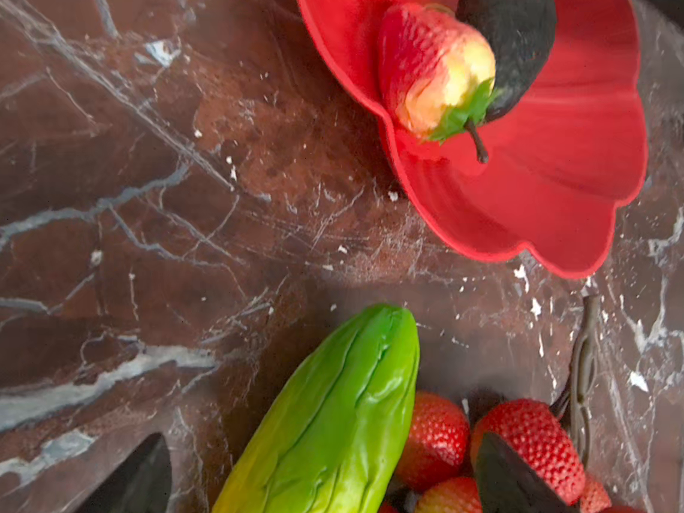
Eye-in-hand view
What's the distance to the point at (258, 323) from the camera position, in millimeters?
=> 169 mm
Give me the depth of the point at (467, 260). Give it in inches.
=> 9.4 in
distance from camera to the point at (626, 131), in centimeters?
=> 26.1 cm
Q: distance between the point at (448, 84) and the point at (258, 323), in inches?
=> 5.0 in
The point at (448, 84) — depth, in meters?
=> 0.175 m
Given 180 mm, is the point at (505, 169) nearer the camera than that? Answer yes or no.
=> no
